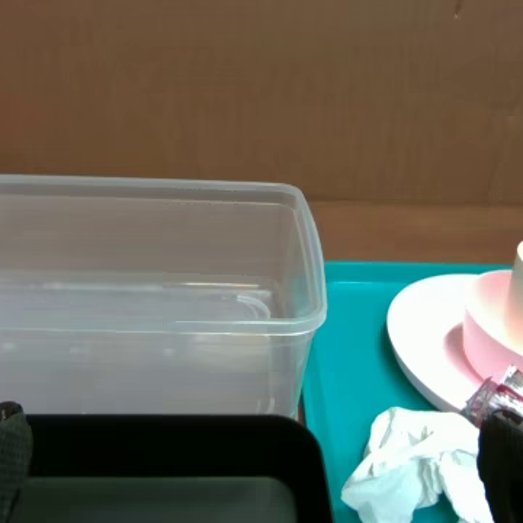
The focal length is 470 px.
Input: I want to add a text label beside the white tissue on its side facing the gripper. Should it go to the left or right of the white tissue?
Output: left
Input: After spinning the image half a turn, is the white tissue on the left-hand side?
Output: yes
